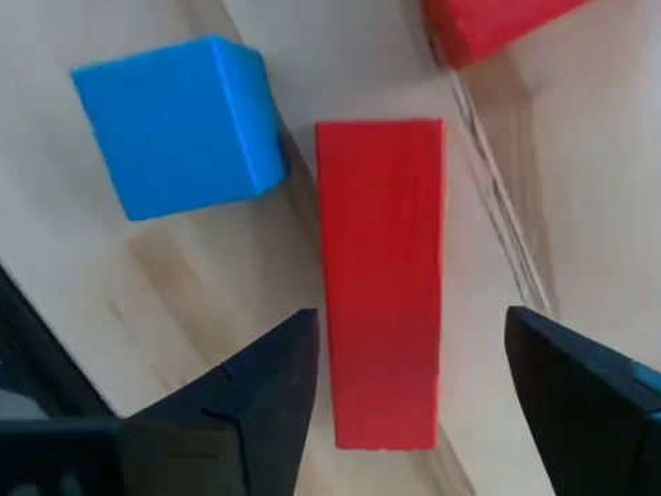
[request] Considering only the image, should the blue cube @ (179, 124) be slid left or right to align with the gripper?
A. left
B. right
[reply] B. right
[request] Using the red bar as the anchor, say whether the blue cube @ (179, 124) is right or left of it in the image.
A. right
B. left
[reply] B. left
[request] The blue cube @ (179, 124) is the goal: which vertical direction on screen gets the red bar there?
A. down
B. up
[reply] B. up
